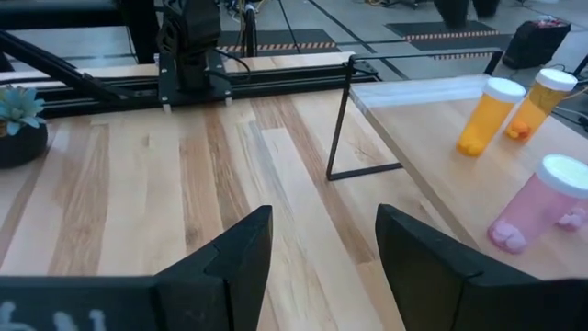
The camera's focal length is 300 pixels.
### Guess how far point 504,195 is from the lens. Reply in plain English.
It's 22.4 cm away.

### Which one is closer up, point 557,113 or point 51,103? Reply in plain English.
Point 51,103 is nearer the lens.

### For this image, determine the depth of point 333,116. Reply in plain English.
I'd say 55.2 cm.

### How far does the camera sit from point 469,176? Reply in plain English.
Somewhere near 23.6 cm.

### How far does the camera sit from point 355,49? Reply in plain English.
Point 355,49 sits about 290.2 cm away.

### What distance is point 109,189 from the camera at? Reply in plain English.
Depth: 38.6 cm.

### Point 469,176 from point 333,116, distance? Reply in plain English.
~33.9 cm

